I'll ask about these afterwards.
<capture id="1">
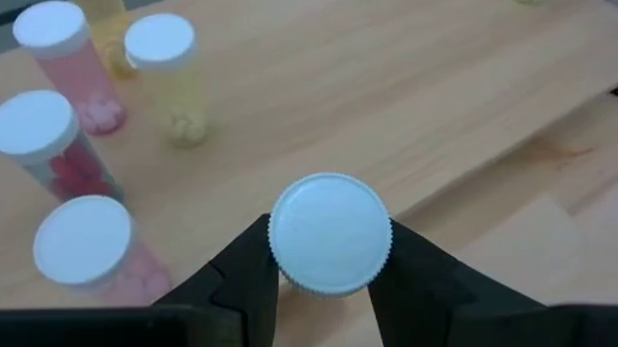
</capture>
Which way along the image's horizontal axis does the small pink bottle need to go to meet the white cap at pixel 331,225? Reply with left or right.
right
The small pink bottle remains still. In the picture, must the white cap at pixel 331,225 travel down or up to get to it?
up
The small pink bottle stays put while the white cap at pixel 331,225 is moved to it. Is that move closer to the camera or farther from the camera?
farther
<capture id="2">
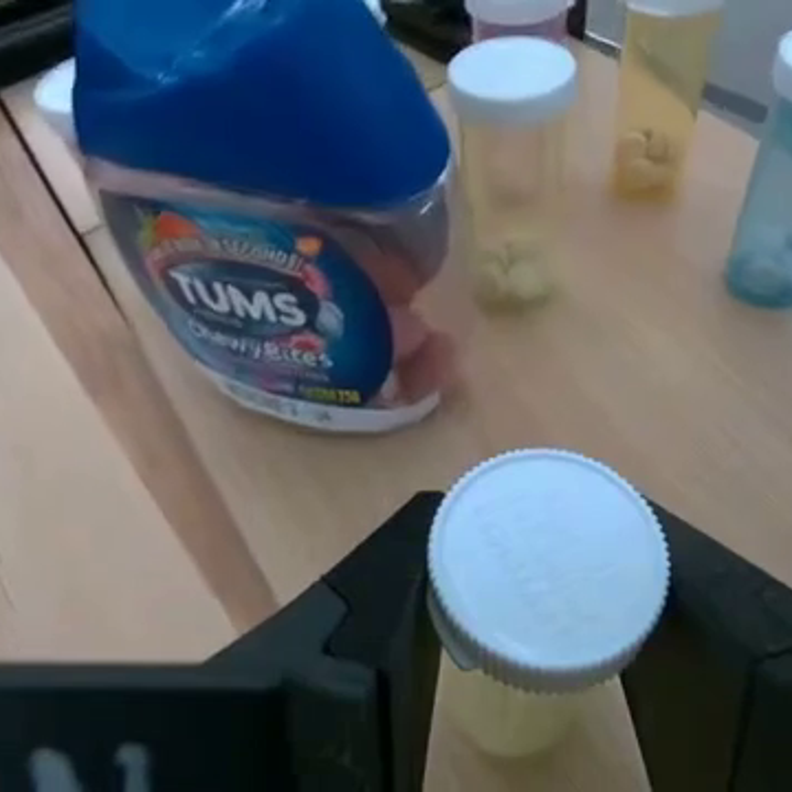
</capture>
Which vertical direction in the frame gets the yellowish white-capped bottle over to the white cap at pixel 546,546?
down
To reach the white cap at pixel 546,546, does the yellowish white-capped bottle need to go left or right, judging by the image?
left
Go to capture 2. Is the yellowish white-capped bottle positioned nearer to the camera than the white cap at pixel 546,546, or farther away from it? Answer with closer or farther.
farther
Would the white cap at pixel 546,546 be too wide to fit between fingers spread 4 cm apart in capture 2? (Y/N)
N
